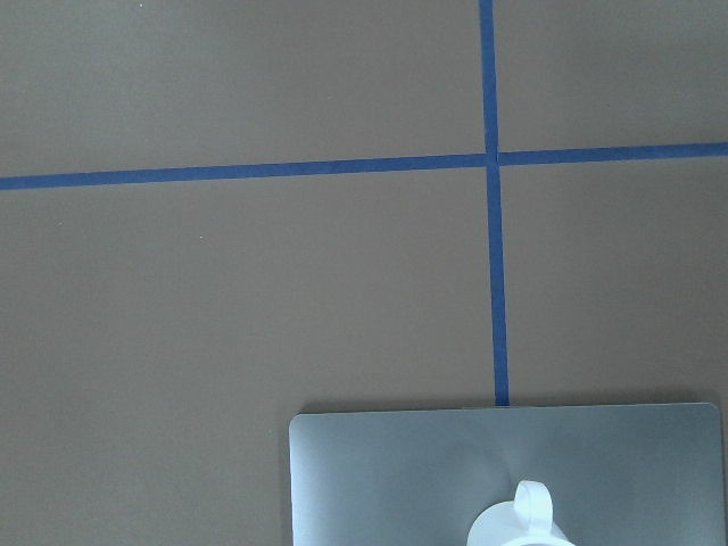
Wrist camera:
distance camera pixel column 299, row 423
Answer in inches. 15.3 in.
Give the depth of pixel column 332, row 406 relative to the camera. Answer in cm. 39.6 cm.
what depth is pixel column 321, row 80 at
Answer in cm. 40.2 cm.
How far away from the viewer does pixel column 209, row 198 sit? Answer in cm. 40.5 cm.
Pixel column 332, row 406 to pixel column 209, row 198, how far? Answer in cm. 18.4 cm.
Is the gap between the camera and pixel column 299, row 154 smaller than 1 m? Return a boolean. True
